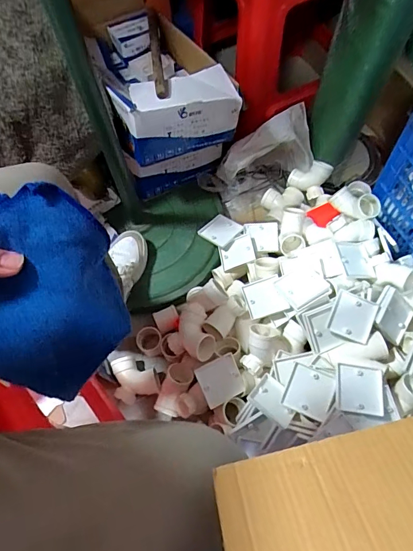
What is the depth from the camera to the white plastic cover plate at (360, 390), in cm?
72.3
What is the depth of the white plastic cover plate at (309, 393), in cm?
73.4
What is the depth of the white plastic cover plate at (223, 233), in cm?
100.2
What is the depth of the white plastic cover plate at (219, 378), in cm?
80.0
